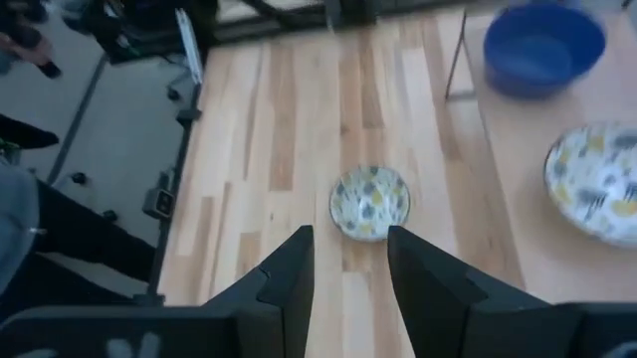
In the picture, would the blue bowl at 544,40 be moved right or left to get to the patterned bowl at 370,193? left
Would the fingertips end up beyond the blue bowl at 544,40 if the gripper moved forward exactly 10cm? no
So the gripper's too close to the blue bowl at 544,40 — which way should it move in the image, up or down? down
